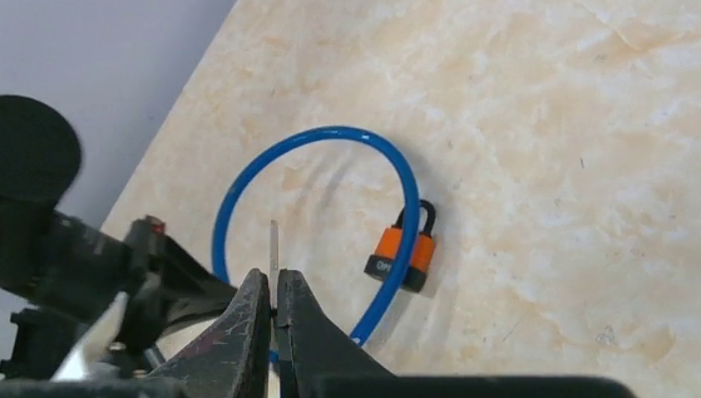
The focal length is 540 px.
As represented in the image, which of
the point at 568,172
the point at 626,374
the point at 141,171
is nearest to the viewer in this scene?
the point at 626,374

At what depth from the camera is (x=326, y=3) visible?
64.3 centimetres

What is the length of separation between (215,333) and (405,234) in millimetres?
321

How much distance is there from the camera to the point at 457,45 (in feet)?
1.627

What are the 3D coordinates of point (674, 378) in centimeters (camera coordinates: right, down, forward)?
(17.5, 9.8, 31.1)

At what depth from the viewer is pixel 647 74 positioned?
0.384 m

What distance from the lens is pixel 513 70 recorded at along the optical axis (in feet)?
1.479

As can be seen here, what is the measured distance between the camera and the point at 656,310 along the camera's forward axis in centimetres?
32.8

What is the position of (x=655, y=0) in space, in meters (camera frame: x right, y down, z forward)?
(0.212, -0.139, 0.403)

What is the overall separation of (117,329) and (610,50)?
38.0 cm

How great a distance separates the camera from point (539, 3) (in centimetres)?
46.1

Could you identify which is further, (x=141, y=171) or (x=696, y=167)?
(x=141, y=171)

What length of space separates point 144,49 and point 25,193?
602 millimetres

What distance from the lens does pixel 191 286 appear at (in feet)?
1.236

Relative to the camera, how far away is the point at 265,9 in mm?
725

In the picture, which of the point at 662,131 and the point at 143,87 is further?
the point at 143,87

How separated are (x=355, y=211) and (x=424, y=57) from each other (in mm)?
158

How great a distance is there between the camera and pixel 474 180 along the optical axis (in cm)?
43.2

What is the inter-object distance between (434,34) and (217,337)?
0.472m

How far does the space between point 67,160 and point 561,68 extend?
351mm

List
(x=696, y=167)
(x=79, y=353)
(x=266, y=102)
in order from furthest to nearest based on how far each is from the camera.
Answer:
(x=266, y=102) > (x=696, y=167) > (x=79, y=353)

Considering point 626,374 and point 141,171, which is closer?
point 626,374

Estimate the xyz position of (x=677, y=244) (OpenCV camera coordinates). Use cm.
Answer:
(18.9, 2.6, 33.5)
